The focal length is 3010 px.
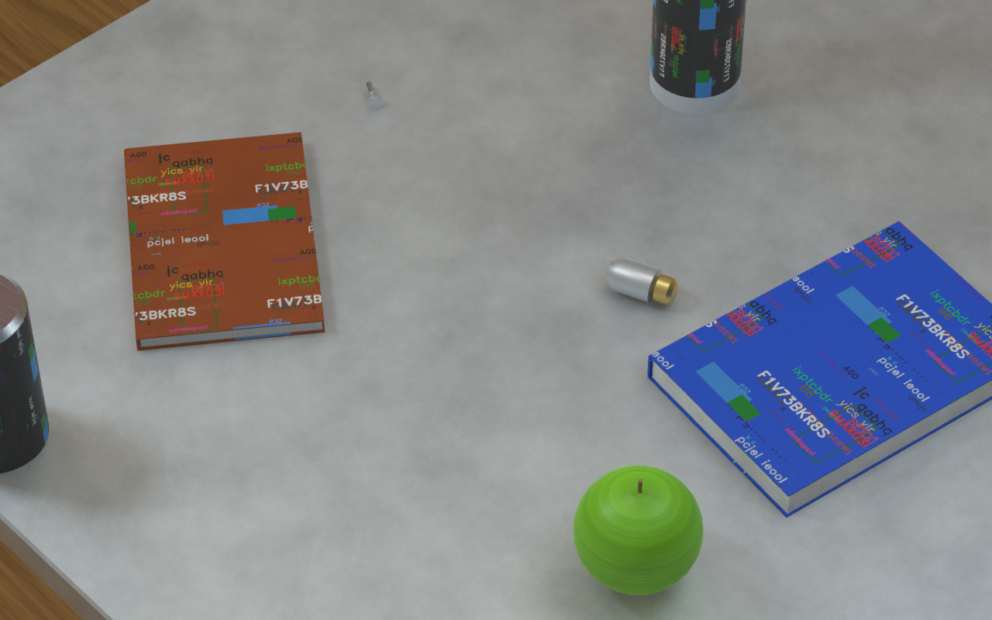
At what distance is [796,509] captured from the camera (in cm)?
183.0

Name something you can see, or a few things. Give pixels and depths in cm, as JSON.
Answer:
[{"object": "book", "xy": [222, 242], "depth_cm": 197.3}, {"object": "plug", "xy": [641, 280], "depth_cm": 193.5}]

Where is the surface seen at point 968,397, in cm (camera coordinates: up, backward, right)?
(-5.4, -187.4, 29.4)

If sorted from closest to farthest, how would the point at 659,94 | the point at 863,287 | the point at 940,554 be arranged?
the point at 940,554, the point at 863,287, the point at 659,94

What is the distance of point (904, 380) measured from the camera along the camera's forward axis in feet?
6.147

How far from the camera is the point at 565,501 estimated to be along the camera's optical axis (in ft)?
6.027

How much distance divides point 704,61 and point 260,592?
1.644ft

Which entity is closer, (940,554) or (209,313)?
(940,554)

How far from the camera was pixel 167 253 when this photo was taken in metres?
1.966

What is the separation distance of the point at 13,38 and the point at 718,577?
156.0 cm

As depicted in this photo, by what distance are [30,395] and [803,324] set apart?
48.6 cm

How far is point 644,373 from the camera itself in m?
1.908

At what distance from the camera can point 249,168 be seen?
2.020 metres

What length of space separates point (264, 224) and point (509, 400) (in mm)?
217

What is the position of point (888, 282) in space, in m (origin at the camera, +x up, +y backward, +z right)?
(0.018, -1.931, 0.252)

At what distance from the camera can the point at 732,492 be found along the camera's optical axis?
184.1cm

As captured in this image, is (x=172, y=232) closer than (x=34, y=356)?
No

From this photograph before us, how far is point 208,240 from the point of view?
1974 mm
